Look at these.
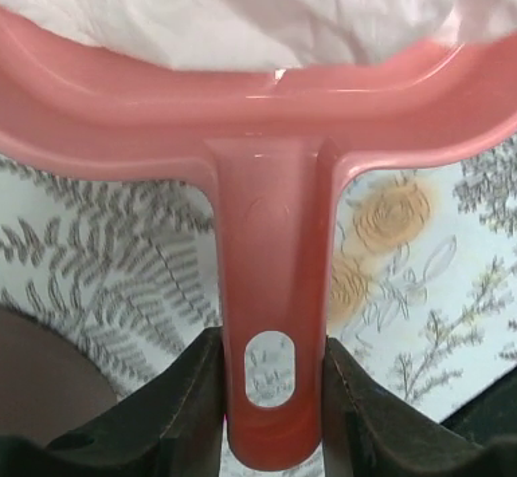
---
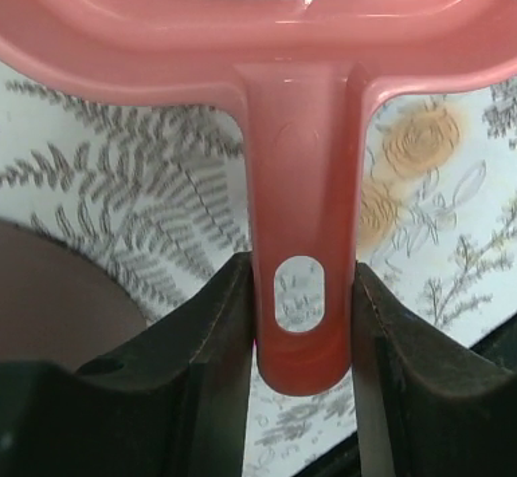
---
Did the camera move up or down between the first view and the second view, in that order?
Down
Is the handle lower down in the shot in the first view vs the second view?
Yes
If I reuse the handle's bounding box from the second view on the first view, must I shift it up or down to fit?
Down
